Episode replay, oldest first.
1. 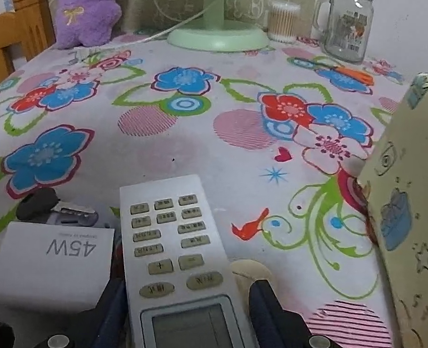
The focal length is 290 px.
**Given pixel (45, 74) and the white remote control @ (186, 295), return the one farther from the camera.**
Pixel (45, 74).

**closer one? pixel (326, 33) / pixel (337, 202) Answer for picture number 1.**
Pixel (337, 202).

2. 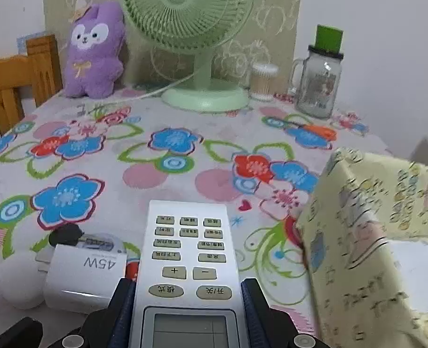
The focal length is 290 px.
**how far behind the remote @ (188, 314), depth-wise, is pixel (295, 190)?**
About 23.7 centimeters.

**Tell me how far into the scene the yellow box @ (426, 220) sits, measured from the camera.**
About 23.7 centimeters.

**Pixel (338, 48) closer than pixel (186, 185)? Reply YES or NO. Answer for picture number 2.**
NO.

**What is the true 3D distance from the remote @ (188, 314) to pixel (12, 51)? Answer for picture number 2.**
About 80.8 centimeters.

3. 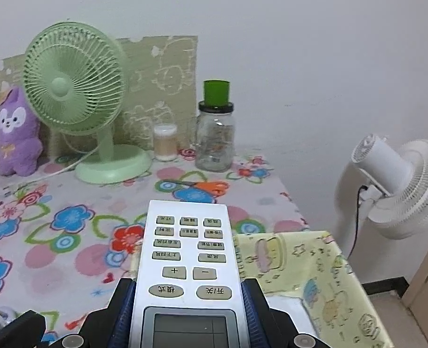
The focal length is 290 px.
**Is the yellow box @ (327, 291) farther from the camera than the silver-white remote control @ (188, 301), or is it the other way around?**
The yellow box.

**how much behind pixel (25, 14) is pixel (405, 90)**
About 20.7 centimeters.

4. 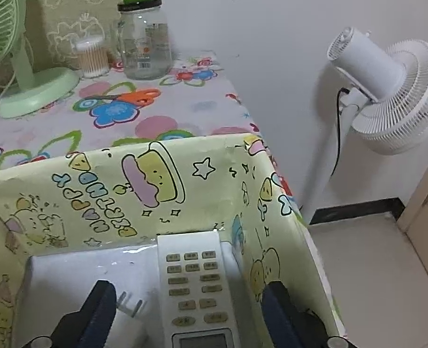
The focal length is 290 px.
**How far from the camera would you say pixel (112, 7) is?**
About 49.3 centimeters.

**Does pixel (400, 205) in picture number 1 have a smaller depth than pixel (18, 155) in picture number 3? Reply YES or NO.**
YES.

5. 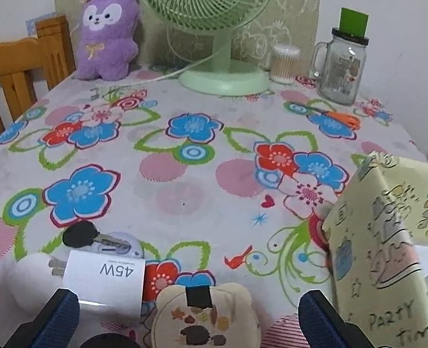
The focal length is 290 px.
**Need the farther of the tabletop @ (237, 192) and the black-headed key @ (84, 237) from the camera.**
The tabletop.

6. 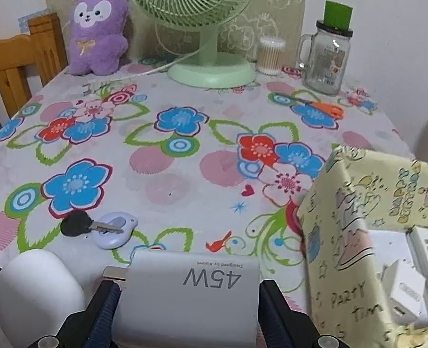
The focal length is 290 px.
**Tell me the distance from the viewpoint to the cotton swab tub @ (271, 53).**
About 55.2 centimeters.

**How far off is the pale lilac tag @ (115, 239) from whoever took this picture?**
About 24.5 centimeters.

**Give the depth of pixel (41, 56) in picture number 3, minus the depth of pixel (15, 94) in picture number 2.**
-22.0 centimeters.

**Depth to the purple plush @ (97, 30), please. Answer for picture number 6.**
About 50.0 centimeters.

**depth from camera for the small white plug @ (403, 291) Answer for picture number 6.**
About 18.9 centimeters.

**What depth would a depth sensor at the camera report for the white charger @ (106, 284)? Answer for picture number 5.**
About 16.9 centimeters.

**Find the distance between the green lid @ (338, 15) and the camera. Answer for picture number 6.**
About 43.7 centimeters.

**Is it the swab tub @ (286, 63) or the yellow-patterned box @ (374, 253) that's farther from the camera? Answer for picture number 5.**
The swab tub.

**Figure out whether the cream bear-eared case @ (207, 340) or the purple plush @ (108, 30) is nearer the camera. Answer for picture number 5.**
The cream bear-eared case.

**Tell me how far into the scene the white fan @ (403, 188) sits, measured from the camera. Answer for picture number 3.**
About 61.7 centimeters.

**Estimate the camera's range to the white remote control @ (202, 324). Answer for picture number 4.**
About 15.1 centimeters.

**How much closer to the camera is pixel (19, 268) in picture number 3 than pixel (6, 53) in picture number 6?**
23.6 centimeters.

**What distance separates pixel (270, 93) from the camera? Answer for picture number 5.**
About 51.3 centimeters.

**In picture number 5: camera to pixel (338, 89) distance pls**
About 49.6 centimeters.

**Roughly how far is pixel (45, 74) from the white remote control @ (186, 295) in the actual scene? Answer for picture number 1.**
About 41.3 centimeters.

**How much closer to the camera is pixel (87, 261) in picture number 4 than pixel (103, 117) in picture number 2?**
27.9 centimeters.

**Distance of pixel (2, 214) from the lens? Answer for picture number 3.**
About 44.3 centimeters.

